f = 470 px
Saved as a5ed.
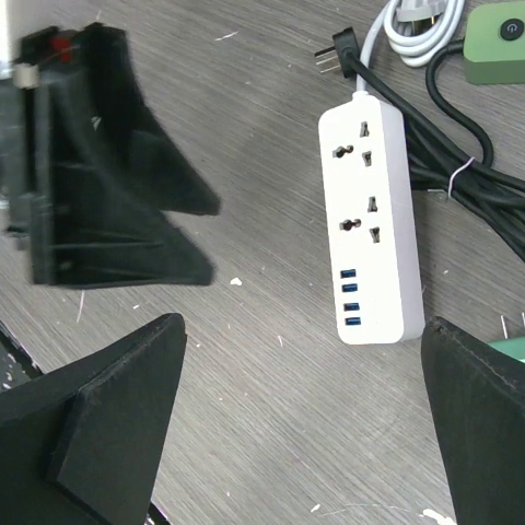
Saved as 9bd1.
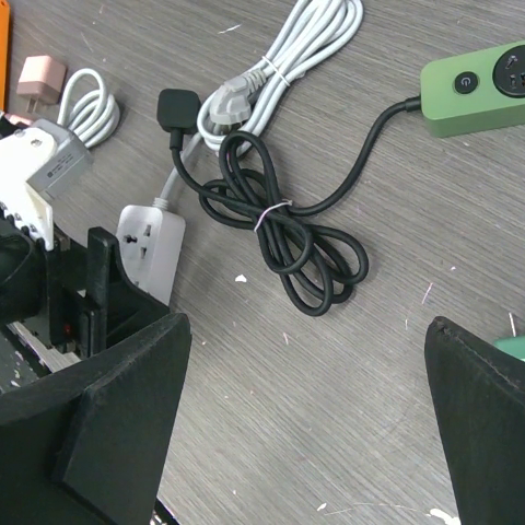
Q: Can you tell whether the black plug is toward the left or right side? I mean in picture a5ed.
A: right
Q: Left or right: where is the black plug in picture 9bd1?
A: left
